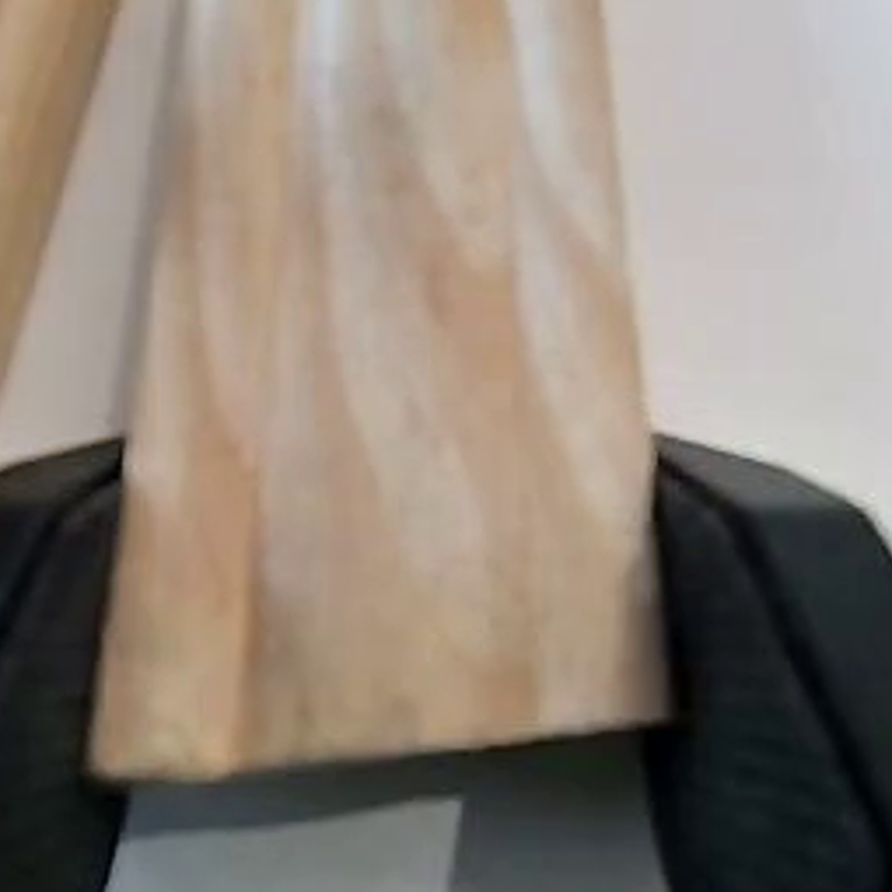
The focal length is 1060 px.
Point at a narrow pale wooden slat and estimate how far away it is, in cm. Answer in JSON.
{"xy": [393, 173], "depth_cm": 9.1}
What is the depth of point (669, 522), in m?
0.081
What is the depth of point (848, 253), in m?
0.106
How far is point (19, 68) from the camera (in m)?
0.096
